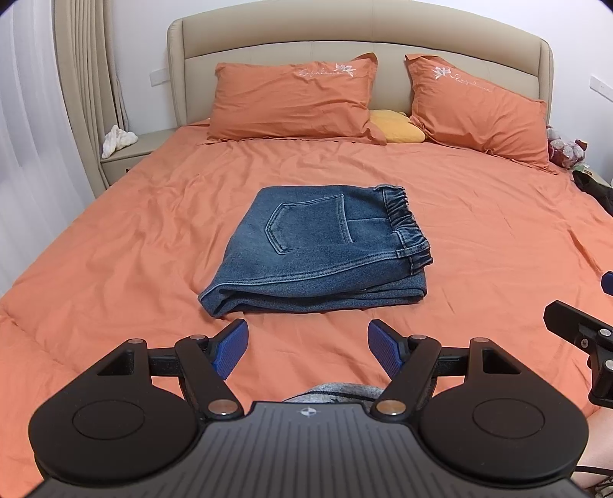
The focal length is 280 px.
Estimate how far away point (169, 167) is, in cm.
84.8
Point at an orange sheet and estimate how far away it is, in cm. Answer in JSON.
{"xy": [498, 238], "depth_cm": 51.5}
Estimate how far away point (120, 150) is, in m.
1.262
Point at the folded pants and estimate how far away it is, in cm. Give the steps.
Pixel: (318, 249)
Endpoints: (224, 253), (429, 242)
Size in the image = √((429 - 224)² + (253 - 242)²) = 205 px
Physical size ≈ 31.0 cm
Depth = focal length × physical size / size in the image = 280 × 31.0 / 205 = 42.3 cm
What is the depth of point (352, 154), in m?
0.833
